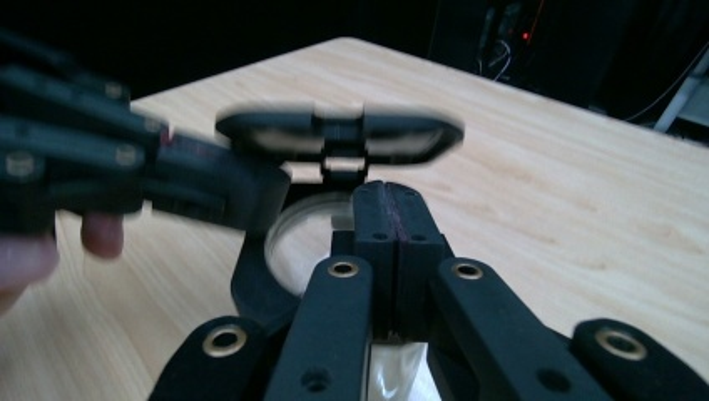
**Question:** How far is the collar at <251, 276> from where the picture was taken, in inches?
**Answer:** In camera coordinates, the collar at <251, 276> has a depth of 4.9 in.

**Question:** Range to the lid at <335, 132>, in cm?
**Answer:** Relative to the camera, the lid at <335, 132> sits at a depth of 13.5 cm.

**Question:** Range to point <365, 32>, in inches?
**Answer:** Point <365, 32> is at a depth of 53.2 in.

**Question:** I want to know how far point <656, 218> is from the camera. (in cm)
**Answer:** Measured from the camera, point <656, 218> is 27.4 cm away.

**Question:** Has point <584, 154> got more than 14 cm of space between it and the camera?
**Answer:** Yes.

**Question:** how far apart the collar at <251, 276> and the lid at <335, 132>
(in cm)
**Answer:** The actual distance between the collar at <251, 276> and the lid at <335, 132> is close to 6.0 cm.

